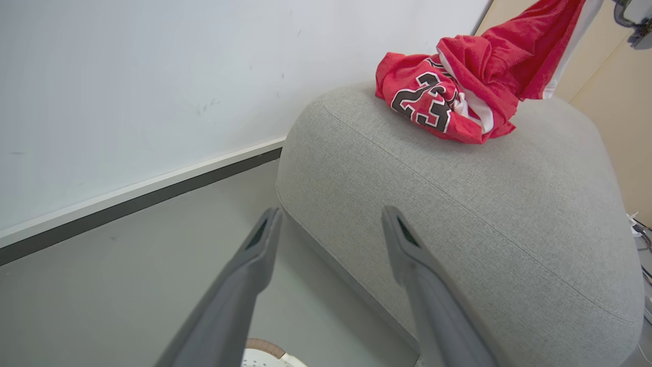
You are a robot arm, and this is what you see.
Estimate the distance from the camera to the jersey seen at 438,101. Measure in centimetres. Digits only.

31.3

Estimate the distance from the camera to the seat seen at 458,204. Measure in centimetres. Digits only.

30.7

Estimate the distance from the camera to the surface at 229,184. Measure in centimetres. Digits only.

65.9

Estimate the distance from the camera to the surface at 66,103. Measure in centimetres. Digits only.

33.9

